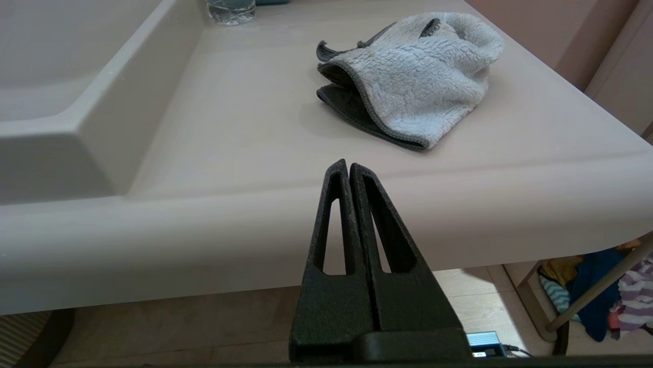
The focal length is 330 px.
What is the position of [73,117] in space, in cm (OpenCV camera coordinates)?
(-15.2, -4.0, 19.5)

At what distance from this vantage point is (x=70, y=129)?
0.615ft

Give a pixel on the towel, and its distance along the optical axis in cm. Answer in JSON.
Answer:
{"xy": [419, 76], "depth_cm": 24.3}

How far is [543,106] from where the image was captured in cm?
27.7

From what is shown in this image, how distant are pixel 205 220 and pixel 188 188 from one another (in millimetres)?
34

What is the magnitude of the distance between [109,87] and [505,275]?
1108mm

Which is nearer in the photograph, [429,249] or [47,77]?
[429,249]

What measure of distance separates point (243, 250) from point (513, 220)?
17.6 cm

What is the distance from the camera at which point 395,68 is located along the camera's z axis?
0.786 feet

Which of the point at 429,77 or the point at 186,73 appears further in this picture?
the point at 186,73

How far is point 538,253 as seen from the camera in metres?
0.236

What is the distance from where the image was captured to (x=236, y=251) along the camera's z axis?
0.685ft

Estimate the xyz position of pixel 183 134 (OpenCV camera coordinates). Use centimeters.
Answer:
(-12.0, -4.1, 27.2)

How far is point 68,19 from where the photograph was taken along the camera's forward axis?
422 millimetres

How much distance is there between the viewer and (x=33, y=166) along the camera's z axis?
199mm

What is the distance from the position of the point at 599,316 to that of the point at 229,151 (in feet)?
3.490

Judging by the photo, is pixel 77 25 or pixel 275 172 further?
pixel 77 25

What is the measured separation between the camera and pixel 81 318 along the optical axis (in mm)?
956
